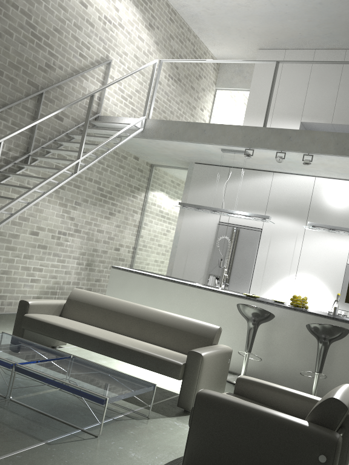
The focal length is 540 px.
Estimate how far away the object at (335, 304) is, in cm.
687.3
